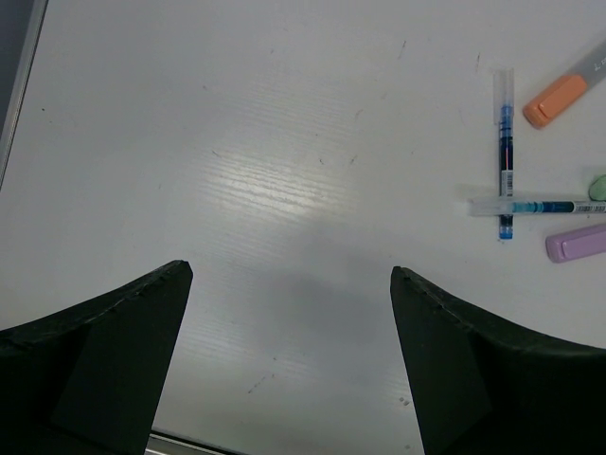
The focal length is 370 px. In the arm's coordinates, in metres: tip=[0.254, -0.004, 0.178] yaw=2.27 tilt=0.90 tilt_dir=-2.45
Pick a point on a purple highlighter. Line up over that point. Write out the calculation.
Purple highlighter: pixel (583, 242)
Going straight down, the gripper lands at: (295, 253)
Offset right in the picture ~ 0.237 m
Offset up in the picture ~ 0.011 m
Picture right, in the arm's axes = (cos(yaw), sin(yaw)) = (cos(2.27), sin(2.27)) = (-0.644, 0.765)
Picture up, in the arm's axes = (-sin(yaw), cos(yaw)) = (-0.765, -0.644)
Move = offset right * picture right + offset up * picture up = 0.237 * (-0.644, 0.765) + 0.011 * (-0.765, -0.644) = (-0.161, 0.174) m
New position = tip + move = (0.254, -0.004) + (-0.161, 0.174) = (0.093, 0.170) m
Distance to move = sqrt((-0.161)**2 + 0.174**2) = 0.237 m
Lined up before the move (within 0.02 m)? 0.237 >= 0.02, so no
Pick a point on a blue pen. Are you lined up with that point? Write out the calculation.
Blue pen: pixel (504, 76)
Going straight down, the gripper lands at: (295, 253)
Offset right in the picture ~ 0.174 m
Offset up in the picture ~ 0.150 m
Picture right, in the arm's axes = (cos(yaw), sin(yaw)) = (cos(2.27), sin(2.27)) = (-0.644, 0.765)
Picture up, in the arm's axes = (-sin(yaw), cos(yaw)) = (-0.765, -0.644)
Move = offset right * picture right + offset up * picture up = 0.174 * (-0.644, 0.765) + 0.150 * (-0.765, -0.644) = (-0.227, 0.037) m
New position = tip + move = (0.254, -0.004) + (-0.227, 0.037) = (0.027, 0.033) m
Distance to move = sqrt((-0.227)**2 + 0.037**2) = 0.230 m
Lined up (within 0.02 m)? 0.230 >= 0.02, so no
